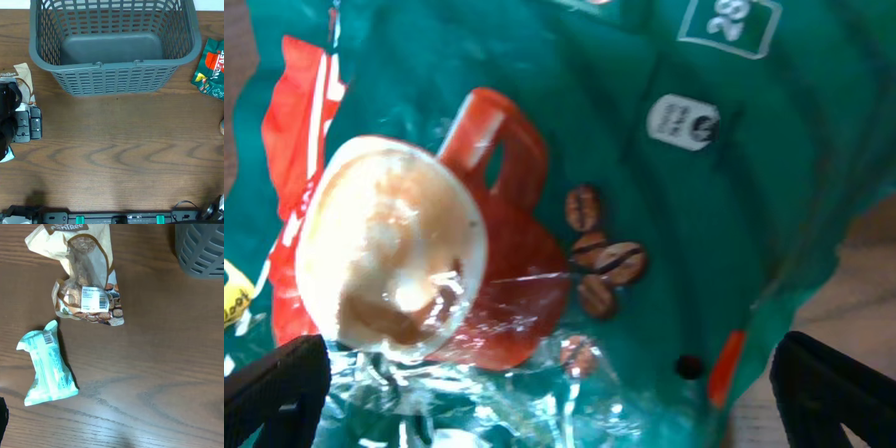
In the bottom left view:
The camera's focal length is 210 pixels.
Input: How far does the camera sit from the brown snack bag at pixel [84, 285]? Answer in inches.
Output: 12.8 inches
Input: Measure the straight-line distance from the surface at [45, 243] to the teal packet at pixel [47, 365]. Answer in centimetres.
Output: 19.6 centimetres
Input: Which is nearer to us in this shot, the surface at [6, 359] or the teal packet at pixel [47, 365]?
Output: the teal packet at pixel [47, 365]
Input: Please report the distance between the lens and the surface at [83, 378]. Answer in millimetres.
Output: 353 millimetres
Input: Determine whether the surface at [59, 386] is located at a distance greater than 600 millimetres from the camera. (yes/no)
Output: no
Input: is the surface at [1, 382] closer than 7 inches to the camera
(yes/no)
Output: no
